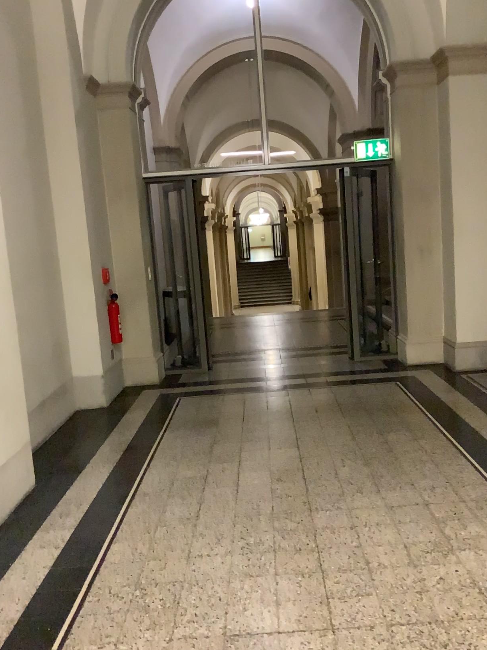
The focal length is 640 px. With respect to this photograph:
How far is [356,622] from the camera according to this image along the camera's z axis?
7.86 feet

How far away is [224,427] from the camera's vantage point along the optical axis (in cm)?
490

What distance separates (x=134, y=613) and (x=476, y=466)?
7.05ft

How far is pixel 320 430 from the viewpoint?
4.67m

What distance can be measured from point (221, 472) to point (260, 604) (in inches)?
57.4

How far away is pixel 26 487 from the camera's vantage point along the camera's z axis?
3924 millimetres

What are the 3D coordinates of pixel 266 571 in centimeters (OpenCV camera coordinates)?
(10, 108, 281)

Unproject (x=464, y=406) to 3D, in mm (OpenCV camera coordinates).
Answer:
(1711, 630, 4912)

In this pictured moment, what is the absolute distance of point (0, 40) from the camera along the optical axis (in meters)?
3.99

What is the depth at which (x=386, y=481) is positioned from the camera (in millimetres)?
3651

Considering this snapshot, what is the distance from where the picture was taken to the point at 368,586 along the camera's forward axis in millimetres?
2627

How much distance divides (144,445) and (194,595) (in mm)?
2043

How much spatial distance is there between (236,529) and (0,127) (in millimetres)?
2699

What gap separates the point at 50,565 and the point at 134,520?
0.52 metres

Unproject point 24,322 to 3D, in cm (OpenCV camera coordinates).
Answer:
(-161, -2, 473)

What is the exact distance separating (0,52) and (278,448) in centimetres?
310

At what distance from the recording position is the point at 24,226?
16.2ft

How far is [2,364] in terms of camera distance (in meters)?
3.64
